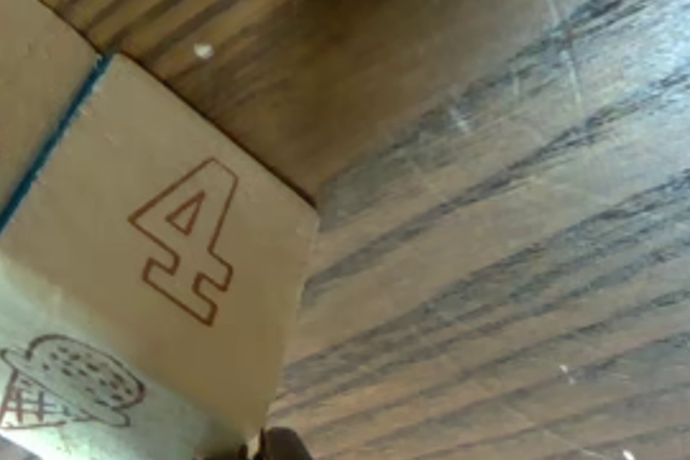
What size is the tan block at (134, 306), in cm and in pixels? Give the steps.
True size ≈ 4.0 cm
Opposite edges: (22, 446), (253, 160)
Size in the image = √((253 − 22)² + (446 − 160)²) = 368 px
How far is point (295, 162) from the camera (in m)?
0.095
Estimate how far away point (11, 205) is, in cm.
7.8
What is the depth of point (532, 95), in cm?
8.0
